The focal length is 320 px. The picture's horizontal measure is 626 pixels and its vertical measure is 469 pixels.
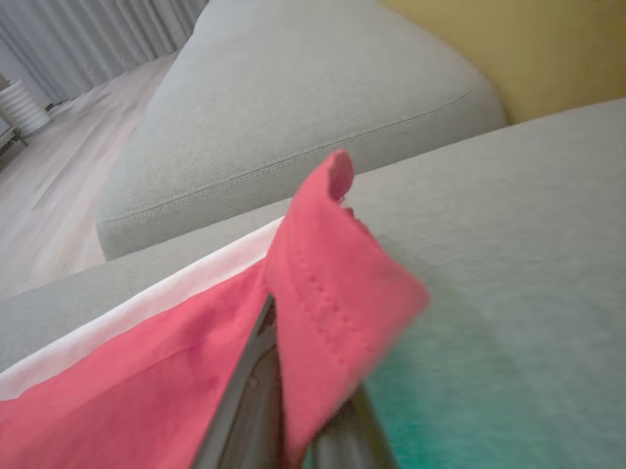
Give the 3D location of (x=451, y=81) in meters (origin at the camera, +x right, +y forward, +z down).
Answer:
(0.161, 0.396, -0.178)

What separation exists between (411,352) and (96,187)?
62.57 inches

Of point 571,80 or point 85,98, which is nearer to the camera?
point 571,80

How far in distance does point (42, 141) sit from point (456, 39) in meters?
2.823

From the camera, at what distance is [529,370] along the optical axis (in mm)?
121

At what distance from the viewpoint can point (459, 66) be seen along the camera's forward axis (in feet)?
1.350

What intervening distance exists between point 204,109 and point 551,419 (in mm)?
503

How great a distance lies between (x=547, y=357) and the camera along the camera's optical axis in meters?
0.123

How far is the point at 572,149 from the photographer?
8.56 inches

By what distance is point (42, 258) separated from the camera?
106.6 centimetres

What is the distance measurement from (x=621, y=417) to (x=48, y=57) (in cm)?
400.0

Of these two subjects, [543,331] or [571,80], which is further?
[571,80]

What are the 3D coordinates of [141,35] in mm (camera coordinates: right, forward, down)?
(-1517, 2846, -1762)

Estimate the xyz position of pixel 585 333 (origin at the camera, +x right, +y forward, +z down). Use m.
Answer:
(0.107, 0.126, 0.039)

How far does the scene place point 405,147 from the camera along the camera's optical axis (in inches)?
15.38

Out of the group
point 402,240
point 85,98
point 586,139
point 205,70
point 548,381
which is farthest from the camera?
point 85,98

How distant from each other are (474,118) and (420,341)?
1.112ft

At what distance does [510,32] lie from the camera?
375mm

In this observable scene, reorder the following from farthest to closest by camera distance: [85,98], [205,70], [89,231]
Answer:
[85,98] → [89,231] → [205,70]

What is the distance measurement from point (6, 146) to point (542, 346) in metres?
3.488

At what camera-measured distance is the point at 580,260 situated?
5.95 inches

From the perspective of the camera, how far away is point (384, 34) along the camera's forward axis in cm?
51.3
